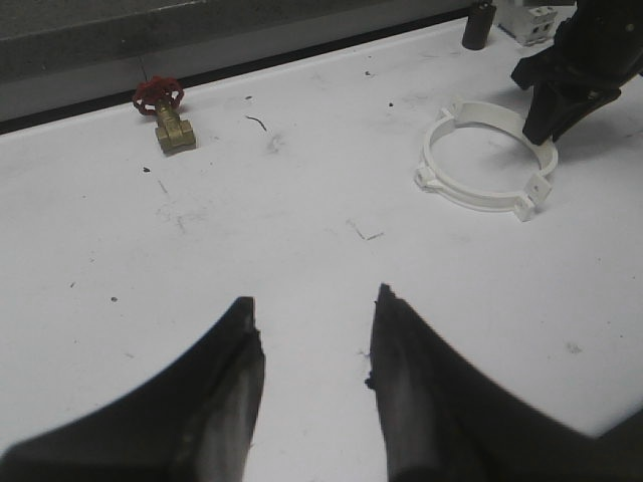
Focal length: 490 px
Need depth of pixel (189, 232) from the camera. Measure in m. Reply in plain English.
Pixel (189, 232) is at a depth of 0.429 m.
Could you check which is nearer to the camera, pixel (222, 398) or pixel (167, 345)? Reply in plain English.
Out of pixel (222, 398) and pixel (167, 345), closest to the camera is pixel (222, 398).
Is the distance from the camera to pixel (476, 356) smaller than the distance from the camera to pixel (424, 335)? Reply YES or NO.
NO.
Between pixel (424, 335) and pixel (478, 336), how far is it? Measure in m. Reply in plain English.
Measured in 3D, the distance from pixel (478, 336) to pixel (424, 335) is 0.294 m.
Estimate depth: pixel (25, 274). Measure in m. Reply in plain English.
The scene depth at pixel (25, 274) is 0.397 m.
